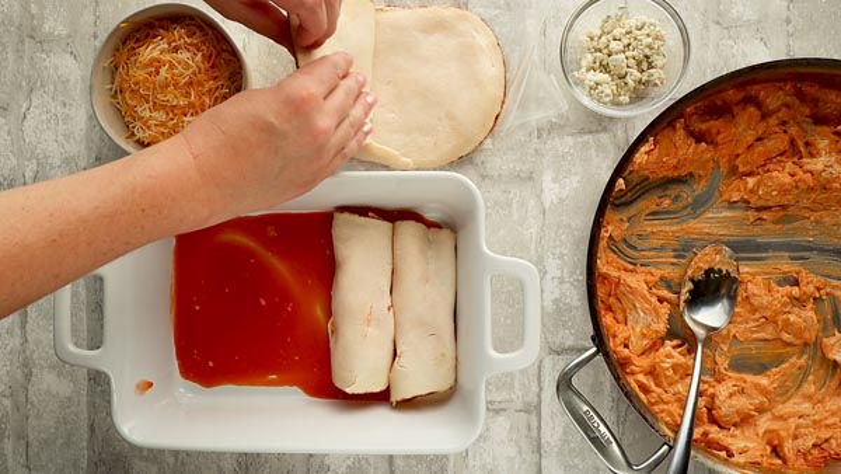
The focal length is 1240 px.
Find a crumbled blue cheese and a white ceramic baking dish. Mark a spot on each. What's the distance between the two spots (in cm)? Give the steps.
Crumbled blue cheese: at (623, 58), depth ~ 100.1 cm
White ceramic baking dish: at (290, 407), depth ~ 101.4 cm
Offset in the image plane ~ 39.3 cm
Depth offset = 101.4 - 100.1 = 1.3 cm
Distance = sqrt(offset in the image plane**2 + depth offset**2) = sqrt(39.3**2 + 1.3**2) = 39.3 cm
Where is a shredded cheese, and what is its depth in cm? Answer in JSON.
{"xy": [171, 76], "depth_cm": 95.7}
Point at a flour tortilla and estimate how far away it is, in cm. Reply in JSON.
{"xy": [424, 310], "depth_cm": 99.4}
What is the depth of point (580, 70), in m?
1.01
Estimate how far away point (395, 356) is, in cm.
99.8
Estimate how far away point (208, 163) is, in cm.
83.8
